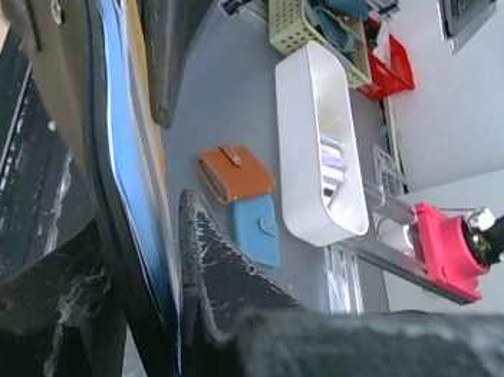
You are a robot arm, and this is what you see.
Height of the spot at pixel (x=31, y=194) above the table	0 mm
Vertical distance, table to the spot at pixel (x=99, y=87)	416 mm
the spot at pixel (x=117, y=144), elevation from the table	416 mm
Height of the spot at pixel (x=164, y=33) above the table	396 mm
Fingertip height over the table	381 mm
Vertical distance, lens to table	491 mm
